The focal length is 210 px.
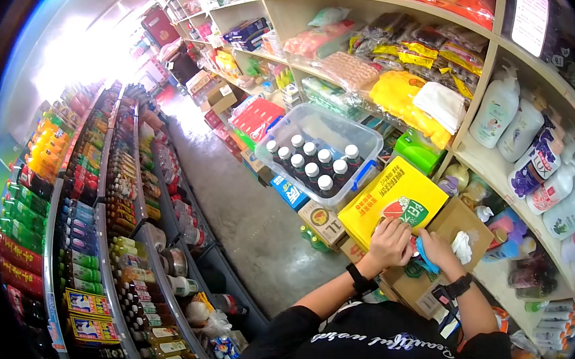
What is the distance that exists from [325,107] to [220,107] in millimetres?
1065

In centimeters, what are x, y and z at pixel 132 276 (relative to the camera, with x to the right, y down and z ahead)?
(-72.0, 43.0, 67.0)

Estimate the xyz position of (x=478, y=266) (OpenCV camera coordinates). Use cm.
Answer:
(81.1, 37.8, 54.6)

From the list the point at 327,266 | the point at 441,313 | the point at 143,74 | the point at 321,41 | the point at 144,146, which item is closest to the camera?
the point at 441,313

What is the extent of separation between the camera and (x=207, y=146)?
239.1cm

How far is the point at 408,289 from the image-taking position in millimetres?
442

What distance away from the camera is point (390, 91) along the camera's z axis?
54.5 cm

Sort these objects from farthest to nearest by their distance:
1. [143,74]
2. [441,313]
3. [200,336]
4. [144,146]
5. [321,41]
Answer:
[143,74]
[144,146]
[200,336]
[321,41]
[441,313]

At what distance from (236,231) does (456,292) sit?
1701 mm

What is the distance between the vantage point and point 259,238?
5.436 feet

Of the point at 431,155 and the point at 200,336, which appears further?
the point at 200,336

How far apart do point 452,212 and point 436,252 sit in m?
0.20

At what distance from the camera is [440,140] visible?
434 millimetres

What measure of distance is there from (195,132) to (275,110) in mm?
1878

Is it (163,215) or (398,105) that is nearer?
(398,105)

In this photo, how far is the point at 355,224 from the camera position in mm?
528

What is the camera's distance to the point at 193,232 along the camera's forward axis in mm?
1455

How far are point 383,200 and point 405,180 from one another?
0.09m

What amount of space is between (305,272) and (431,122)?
4.334ft

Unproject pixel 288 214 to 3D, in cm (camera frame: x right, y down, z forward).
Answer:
(0.7, 29.4, 171.5)

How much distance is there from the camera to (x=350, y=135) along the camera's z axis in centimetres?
84.4

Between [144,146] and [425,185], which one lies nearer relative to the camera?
[425,185]

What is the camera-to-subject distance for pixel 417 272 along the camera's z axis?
0.44 m
